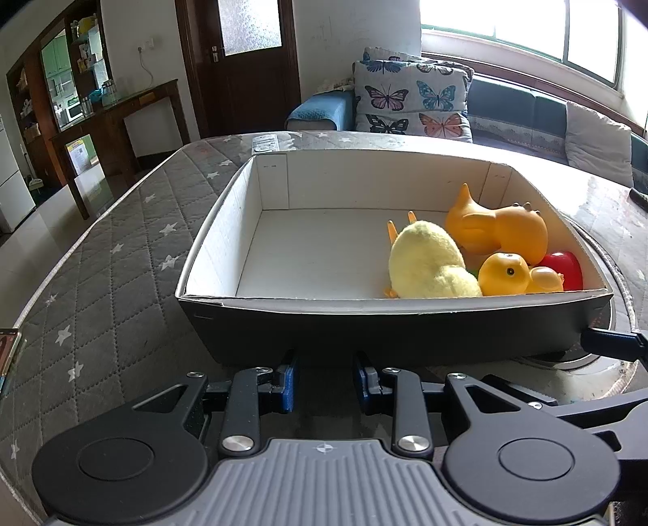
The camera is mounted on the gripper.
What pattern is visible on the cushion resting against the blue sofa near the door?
Colourful butterflies

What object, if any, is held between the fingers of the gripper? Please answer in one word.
Nothing

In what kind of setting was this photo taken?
The photo was taken indoors, in a home living area.

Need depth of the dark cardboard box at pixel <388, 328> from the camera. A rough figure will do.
~0.15 m

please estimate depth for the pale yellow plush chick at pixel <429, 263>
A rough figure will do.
~0.18 m

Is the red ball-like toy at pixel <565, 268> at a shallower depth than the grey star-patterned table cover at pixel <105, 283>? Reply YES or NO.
YES

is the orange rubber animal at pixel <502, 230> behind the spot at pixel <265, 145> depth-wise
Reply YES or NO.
NO

